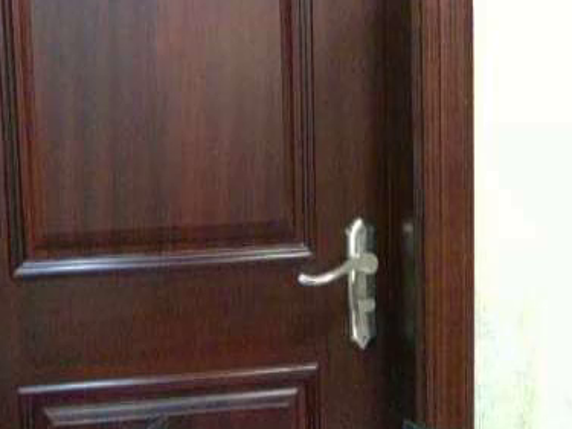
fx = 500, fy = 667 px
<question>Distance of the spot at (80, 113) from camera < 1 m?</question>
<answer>Yep.</answer>
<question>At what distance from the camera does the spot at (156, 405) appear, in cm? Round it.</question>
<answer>74 cm.</answer>
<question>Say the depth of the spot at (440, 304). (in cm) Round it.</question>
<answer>67 cm.</answer>
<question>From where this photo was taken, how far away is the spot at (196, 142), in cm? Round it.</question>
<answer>75 cm.</answer>
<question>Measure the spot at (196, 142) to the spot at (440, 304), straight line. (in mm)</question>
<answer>391 mm.</answer>
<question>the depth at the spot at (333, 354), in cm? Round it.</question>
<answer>77 cm.</answer>
